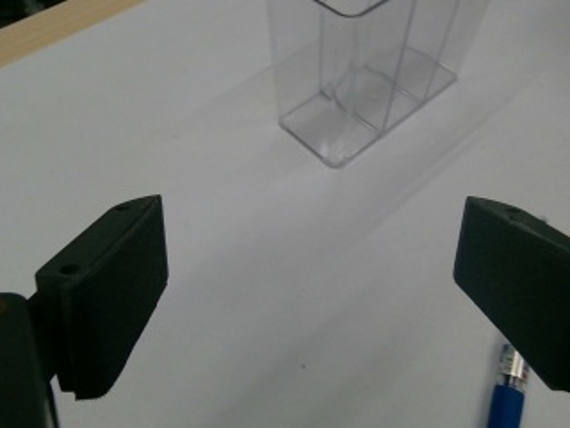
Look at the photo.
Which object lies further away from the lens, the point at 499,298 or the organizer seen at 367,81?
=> The organizer seen at 367,81
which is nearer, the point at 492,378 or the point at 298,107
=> The point at 492,378
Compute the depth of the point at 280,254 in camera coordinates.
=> About 21.2cm
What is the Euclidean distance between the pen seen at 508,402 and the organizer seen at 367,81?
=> About 16.3cm
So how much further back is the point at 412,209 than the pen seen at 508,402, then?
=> About 5.5cm
